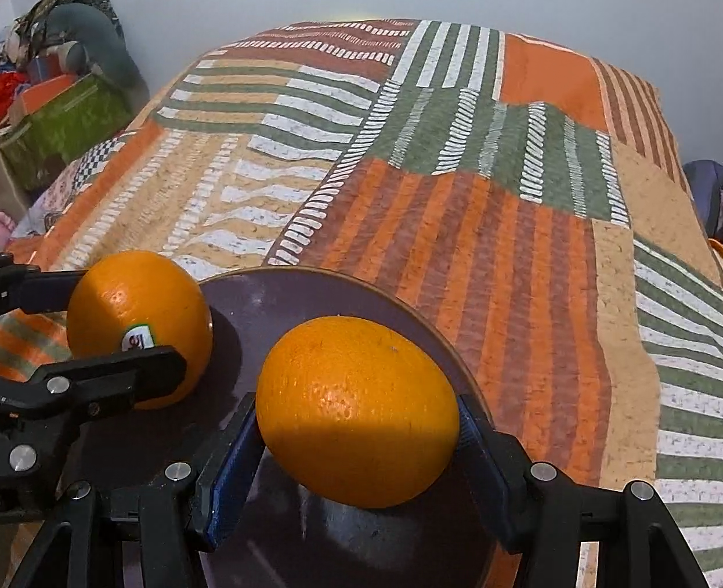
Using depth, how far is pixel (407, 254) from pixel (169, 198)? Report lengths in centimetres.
18.9
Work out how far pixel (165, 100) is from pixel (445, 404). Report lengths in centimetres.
35.8
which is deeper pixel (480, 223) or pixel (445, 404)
pixel (480, 223)
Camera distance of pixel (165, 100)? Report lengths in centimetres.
27.6
